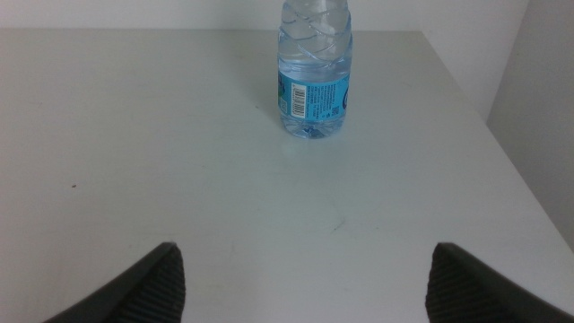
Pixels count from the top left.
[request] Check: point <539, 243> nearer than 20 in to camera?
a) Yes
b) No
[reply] a
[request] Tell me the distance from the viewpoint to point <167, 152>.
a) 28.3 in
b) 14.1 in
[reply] b
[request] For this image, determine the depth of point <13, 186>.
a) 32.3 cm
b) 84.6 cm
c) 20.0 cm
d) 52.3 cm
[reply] a
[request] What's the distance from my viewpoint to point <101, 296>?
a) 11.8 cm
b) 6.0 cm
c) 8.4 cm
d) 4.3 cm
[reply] c
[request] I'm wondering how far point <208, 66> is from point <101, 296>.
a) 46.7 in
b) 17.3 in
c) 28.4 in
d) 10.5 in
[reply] b
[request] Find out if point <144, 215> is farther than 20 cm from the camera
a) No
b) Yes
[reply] b
